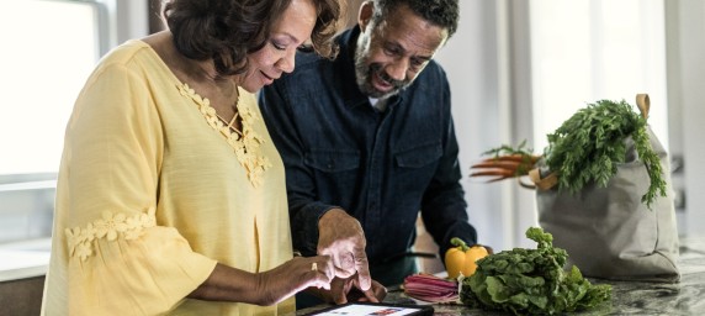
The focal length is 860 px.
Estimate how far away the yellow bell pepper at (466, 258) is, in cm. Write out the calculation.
Edges: (444, 254), (488, 254)
Actual size ~ 11.1 cm
Size in pixels = 488 - 444 = 44 px
Depth = focal length * actual size / size in pixels = 860 * 11.1 / 44 = 217.0 cm
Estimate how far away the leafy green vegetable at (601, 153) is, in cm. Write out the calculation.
Edges: (543, 158), (661, 158)
Actual size ~ 28.4 cm
Size in pixels = 661 - 543 = 118 px
Depth = focal length * actual size / size in pixels = 860 * 28.4 / 118 = 207.0 cm
